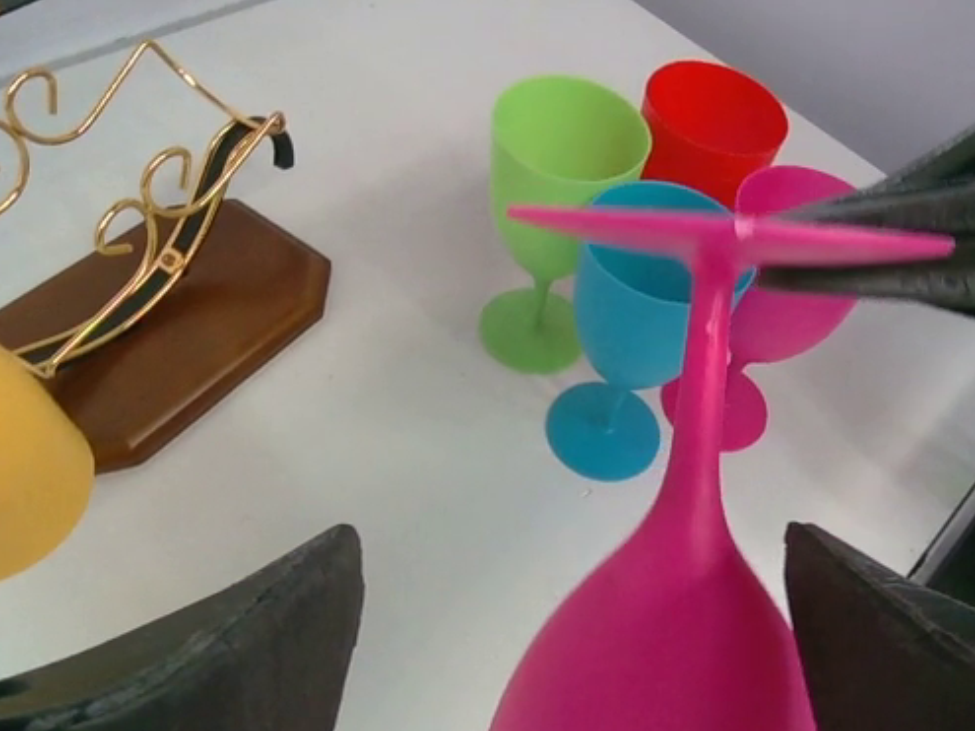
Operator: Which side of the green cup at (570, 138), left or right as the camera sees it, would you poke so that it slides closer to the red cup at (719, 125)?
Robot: Left.
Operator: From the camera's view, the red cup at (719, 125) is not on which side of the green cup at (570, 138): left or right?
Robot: Left.
